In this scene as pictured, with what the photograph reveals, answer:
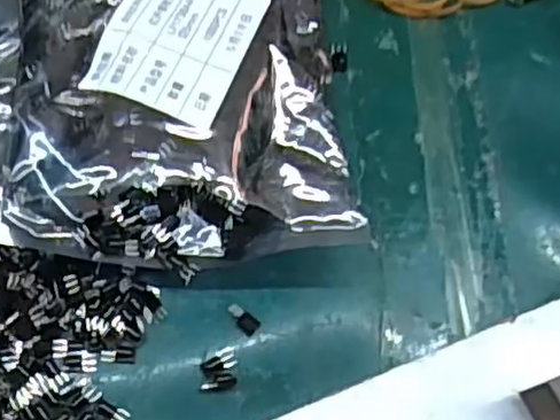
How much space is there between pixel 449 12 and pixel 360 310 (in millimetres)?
142

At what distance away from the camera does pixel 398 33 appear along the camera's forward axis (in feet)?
1.071

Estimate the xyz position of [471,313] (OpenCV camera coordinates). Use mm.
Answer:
(67, 38, 282)

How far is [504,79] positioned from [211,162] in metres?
0.144

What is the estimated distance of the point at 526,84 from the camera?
1.077ft

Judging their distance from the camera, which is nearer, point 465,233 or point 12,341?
point 12,341

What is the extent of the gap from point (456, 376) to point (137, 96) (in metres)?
0.133

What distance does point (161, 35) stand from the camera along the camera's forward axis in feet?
0.865

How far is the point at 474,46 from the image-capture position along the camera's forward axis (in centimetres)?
33.2

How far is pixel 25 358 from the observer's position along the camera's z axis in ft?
0.773

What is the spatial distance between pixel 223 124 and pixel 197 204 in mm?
30

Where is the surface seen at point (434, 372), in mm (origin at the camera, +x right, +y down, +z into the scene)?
(45, 49, 232)

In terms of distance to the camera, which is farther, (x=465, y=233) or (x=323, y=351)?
(x=465, y=233)

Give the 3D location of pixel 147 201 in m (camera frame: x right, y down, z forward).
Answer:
(-0.047, -0.003, 0.258)

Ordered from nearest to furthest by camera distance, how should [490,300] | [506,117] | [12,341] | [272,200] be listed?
[12,341] < [272,200] < [490,300] < [506,117]

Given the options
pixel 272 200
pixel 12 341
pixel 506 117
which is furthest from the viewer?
pixel 506 117

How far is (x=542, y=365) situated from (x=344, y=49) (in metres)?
0.144

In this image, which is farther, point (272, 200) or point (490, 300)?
point (490, 300)

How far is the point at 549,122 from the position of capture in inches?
12.67

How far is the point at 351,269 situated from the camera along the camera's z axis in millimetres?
277

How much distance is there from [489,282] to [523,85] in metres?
0.089

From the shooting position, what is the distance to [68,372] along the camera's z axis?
24.0cm

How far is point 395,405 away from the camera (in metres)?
0.225
